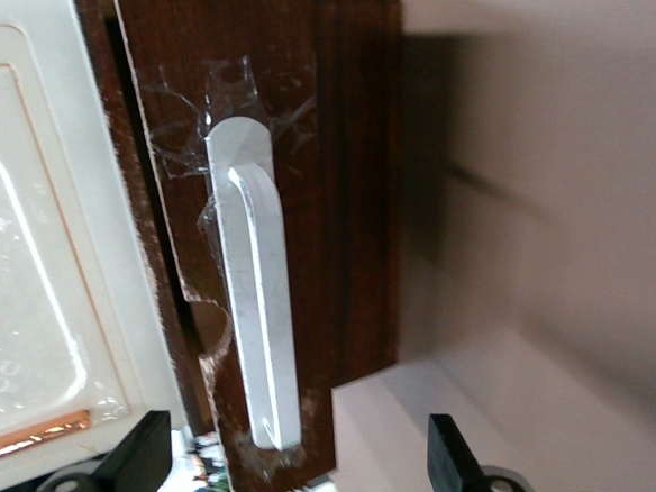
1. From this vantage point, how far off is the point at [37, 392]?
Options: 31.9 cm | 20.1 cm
31.9 cm
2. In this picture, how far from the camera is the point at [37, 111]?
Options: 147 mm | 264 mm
264 mm
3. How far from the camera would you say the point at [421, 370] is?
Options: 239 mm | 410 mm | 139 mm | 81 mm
410 mm
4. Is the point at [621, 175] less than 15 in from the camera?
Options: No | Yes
Yes
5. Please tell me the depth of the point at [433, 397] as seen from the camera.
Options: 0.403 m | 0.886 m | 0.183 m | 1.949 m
0.403 m
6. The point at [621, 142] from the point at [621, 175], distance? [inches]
0.6 in
